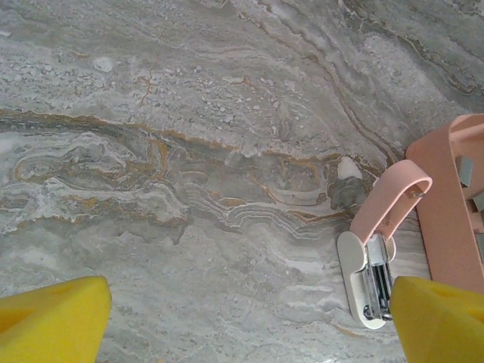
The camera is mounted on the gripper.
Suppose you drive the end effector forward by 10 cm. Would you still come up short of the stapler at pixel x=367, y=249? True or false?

False.

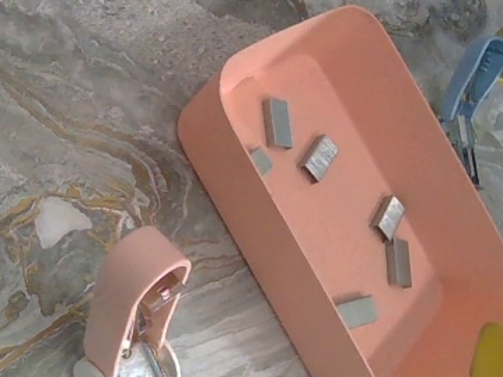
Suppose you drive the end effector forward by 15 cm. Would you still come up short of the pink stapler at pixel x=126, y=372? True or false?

False.

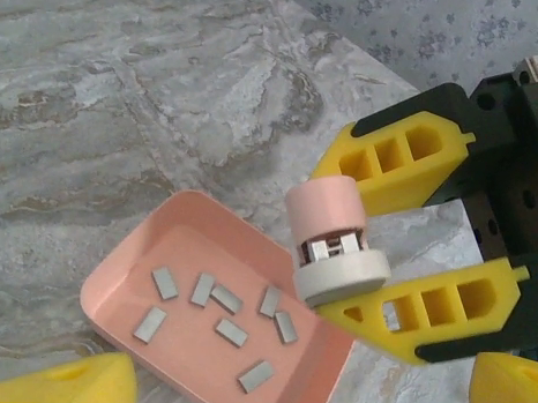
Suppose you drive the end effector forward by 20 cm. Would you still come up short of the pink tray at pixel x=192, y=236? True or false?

True.

